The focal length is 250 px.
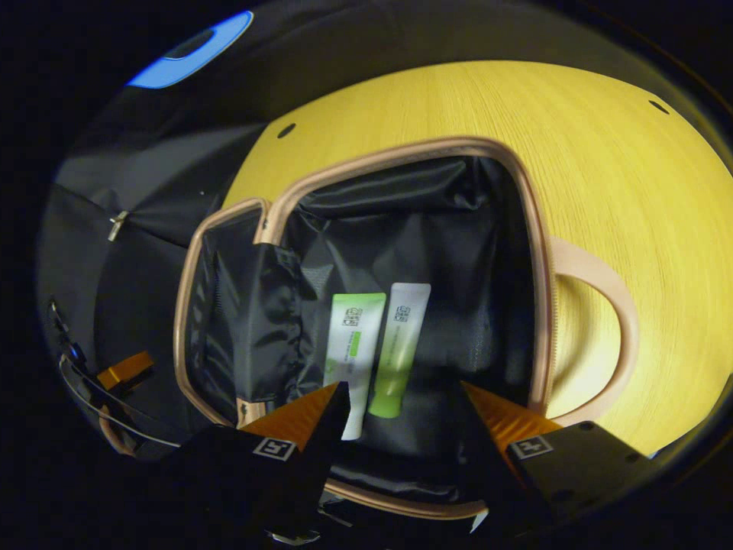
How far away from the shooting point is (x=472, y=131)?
22.4 cm

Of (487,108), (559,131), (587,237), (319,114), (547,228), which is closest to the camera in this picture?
(547,228)

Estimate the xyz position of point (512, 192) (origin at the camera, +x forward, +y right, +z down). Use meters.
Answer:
(0.131, 0.094, -0.063)

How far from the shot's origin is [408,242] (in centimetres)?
21.4

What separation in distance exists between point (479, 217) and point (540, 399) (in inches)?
6.15

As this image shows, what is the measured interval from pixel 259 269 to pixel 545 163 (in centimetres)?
30.6

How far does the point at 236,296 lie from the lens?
25.2 centimetres

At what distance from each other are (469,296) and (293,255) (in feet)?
0.566

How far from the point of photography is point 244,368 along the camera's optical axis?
18.3 centimetres

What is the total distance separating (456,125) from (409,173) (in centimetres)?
15.4

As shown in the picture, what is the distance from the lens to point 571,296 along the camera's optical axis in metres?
0.142

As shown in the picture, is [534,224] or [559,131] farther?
[559,131]

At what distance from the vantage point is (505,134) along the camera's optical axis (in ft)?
0.664

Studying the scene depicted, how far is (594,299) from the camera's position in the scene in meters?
0.130

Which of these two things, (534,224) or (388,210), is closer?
(534,224)

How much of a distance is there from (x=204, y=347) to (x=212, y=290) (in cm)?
9.3

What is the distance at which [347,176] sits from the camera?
7.98 inches

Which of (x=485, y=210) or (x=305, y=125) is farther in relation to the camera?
(x=305, y=125)

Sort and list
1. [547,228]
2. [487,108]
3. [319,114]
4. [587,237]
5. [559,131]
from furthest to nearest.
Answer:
[319,114], [487,108], [559,131], [587,237], [547,228]

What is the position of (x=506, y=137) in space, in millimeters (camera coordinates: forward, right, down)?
(201, 152, -180)

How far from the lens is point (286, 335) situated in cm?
22.2

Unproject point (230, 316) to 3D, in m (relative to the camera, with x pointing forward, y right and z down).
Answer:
(0.254, -0.163, 0.054)

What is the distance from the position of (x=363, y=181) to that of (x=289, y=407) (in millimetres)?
199
